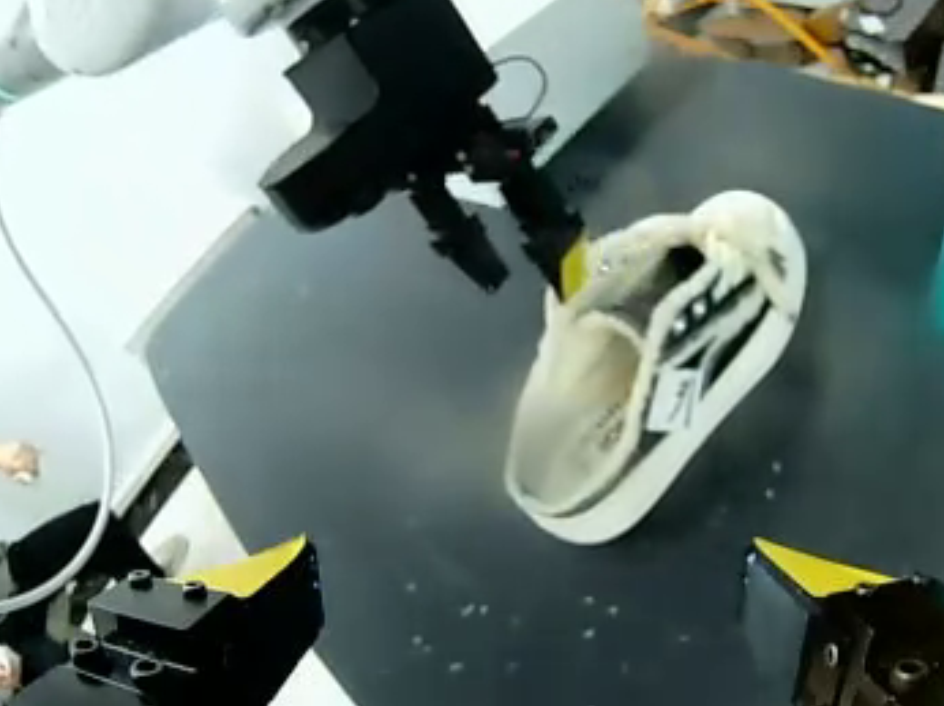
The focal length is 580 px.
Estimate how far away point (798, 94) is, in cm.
49.5
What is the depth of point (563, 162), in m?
0.549
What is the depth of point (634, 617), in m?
0.284
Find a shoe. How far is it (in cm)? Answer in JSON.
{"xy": [680, 317], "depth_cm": 27.8}
